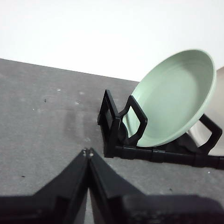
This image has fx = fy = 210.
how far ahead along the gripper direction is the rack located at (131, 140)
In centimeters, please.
21.5 cm
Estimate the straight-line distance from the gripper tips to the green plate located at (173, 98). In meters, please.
0.304 m
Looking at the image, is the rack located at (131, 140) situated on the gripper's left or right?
right
